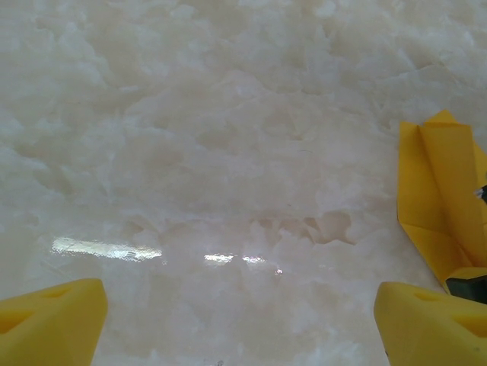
Before grasping the paper at (x=442, y=216), should you move the gripper right? Write 1 for yes and 0 for no. -> 1
fingertips to the paper at (x=442, y=216), forward component along the tool axis only? In cm, please. Leave out the unit. -> 15.0
